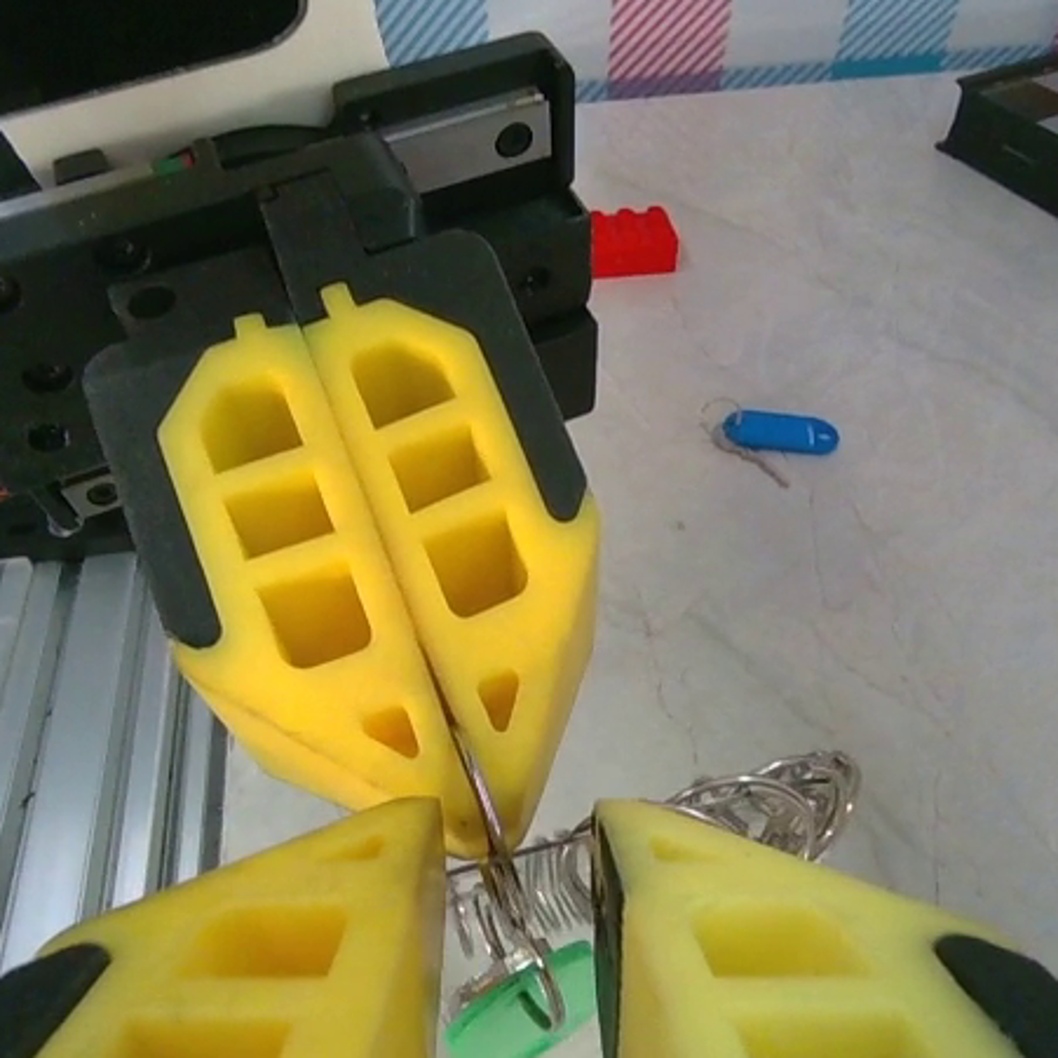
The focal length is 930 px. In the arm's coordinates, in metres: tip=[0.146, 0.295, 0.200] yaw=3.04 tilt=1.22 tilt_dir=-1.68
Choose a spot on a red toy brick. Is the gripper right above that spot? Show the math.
Red toy brick: pixel (634, 240)
Where the gripper would land: (519, 864)
Gap right in the image ≈ 0.064 m
Gap up in the image ≈ 0.386 m
Image right, in the arm's axes = (cos(yaw), sin(yaw)) = (cos(3.04), sin(3.04)) = (-0.995, 0.101)
Image up, in the arm's axes = (-sin(yaw), cos(yaw)) = (-0.101, -0.995)
Move = gap right × image right + gap up × image up = 0.064 × (-0.995, 0.101) + 0.386 × (-0.101, -0.995) = (-0.103, -0.378) m
Goal = tip + move = (0.146, 0.295) + (-0.103, -0.378) = (0.043, -0.083) m
Length of the move = √((-0.103)² + (-0.378)²) = 0.392 m
Lined up (within 0.02 m)? 0.392 ≥ 0.02, so no
